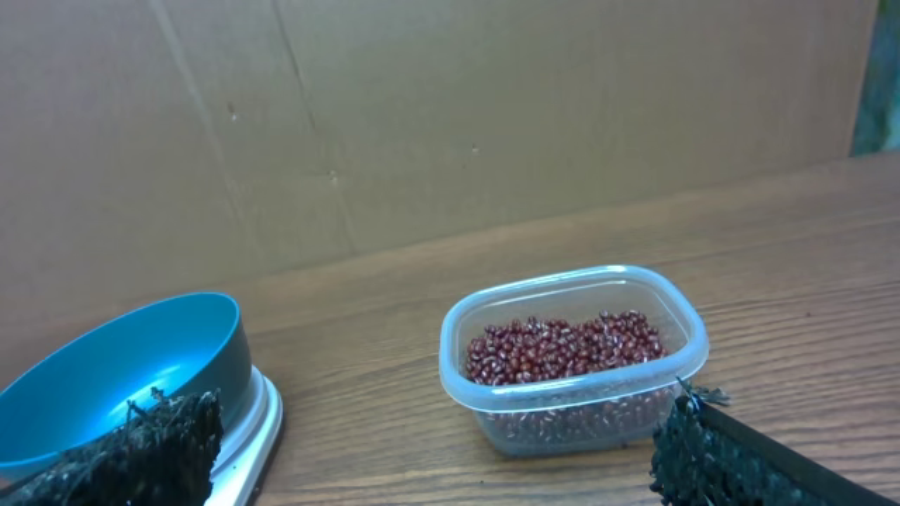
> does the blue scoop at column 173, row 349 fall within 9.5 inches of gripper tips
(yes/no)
No.
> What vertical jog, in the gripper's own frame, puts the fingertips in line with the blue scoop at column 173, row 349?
Down: 6.7 inches.
